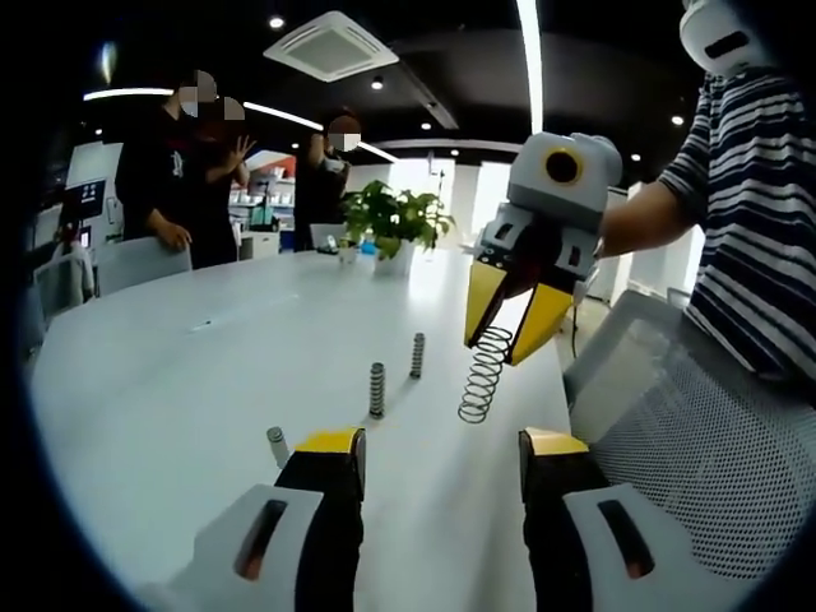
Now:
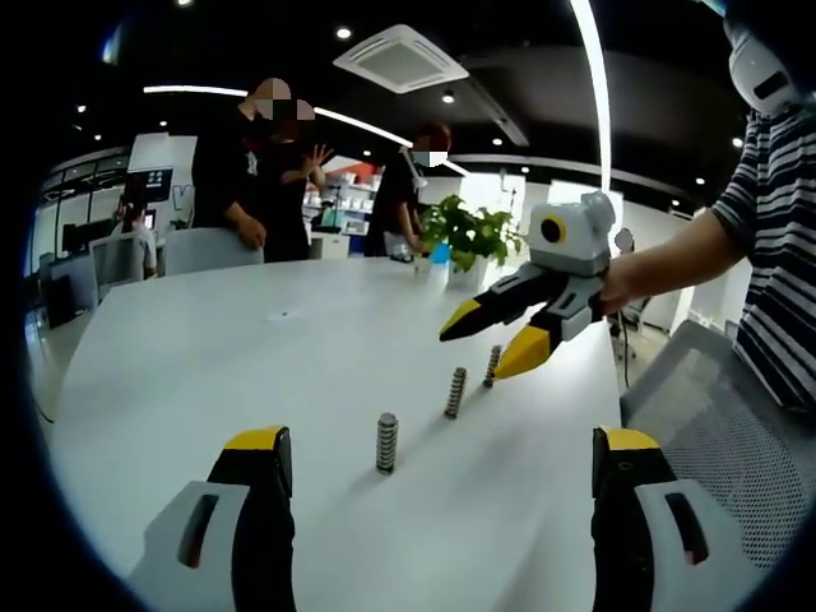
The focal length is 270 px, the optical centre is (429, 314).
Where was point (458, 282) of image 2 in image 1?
[385, 269]
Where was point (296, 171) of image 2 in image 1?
[220, 168]
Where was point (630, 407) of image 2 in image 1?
[575, 383]
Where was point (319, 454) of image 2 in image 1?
[245, 473]
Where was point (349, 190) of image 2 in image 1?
[278, 185]
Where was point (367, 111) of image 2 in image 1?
[297, 103]
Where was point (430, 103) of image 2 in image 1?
[358, 91]
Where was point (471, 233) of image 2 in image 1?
[395, 218]
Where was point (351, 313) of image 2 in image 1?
[274, 313]
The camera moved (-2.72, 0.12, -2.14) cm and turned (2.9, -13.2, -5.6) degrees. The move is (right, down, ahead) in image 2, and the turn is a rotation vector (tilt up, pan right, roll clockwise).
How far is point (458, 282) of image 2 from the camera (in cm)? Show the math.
In image 1: (385, 269)
Lens distortion: small
With the camera's turn undone = (385, 269) rotated by (-2.9, 13.2, 5.6) degrees = (451, 282)
Disparity in x = 451 - 458 = -7 px, too small to triangulate
Estimated depth ~ 93.6 cm
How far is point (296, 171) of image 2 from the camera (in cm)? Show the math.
In image 1: (220, 168)
Lens distortion: too large to triangulate
Estimated depth ~ 105.6 cm
